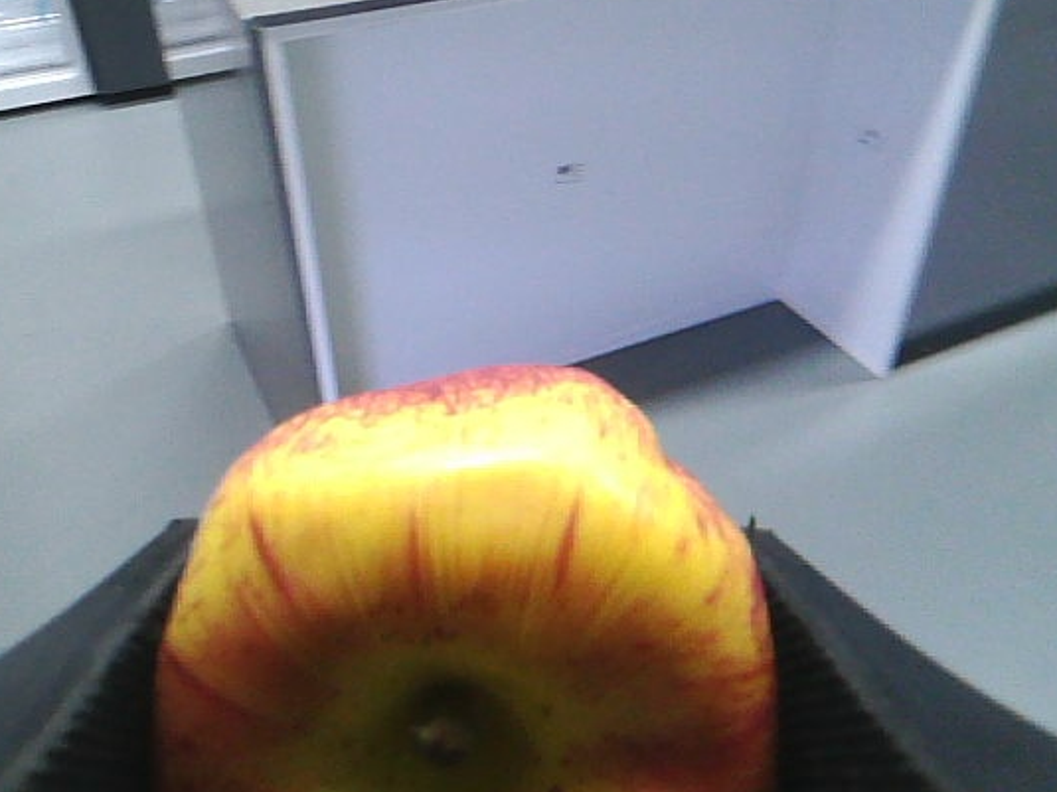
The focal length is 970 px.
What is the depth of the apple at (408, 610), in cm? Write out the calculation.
Actual size ≈ 5.9 cm
Edge pixels: (172, 610), (765, 610)
Apparent size = 765 − 172 = 593 px
Distance = focal length × actual size ÷ apparent size = 970 × 5.9 ÷ 593 = 9.7 cm
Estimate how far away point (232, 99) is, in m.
1.280
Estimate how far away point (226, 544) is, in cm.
9.7
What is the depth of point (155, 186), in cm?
268.6
